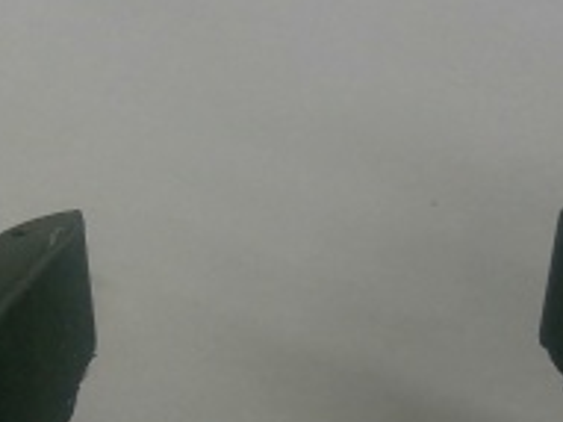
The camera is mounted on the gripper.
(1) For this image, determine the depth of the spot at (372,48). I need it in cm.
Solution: Approximately 19.4 centimeters.
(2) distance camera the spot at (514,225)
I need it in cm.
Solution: Approximately 15.5 centimeters.
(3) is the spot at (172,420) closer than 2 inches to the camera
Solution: No.
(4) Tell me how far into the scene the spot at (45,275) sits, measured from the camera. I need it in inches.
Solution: Approximately 3.2 inches.
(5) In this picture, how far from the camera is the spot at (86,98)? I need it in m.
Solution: Approximately 0.193 meters.
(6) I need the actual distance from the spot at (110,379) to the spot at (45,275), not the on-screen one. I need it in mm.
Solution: Approximately 66 millimeters.
